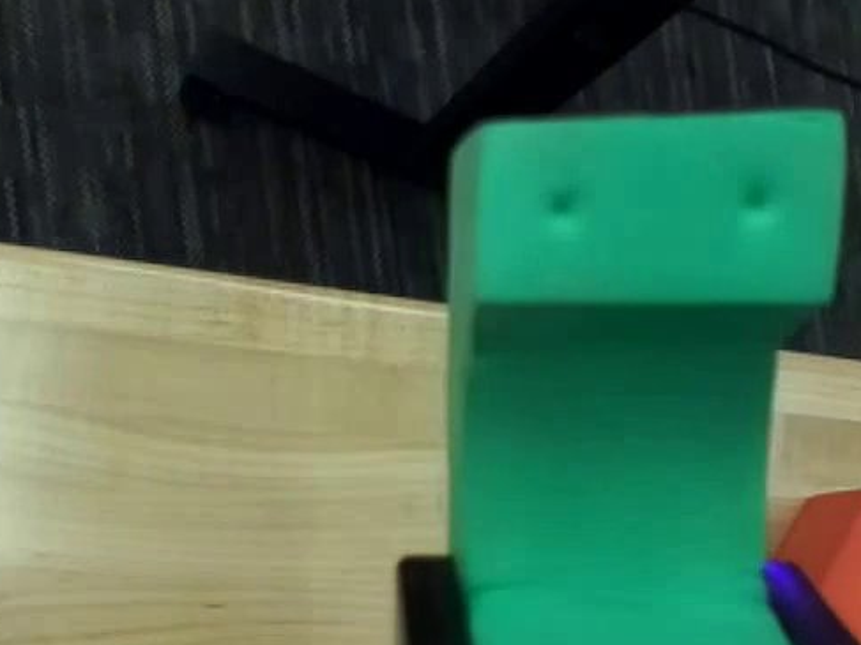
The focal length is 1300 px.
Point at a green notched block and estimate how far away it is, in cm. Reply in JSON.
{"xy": [640, 225], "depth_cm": 13.8}
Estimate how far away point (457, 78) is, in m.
1.56
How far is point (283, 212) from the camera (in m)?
1.49
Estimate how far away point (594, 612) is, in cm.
15.1
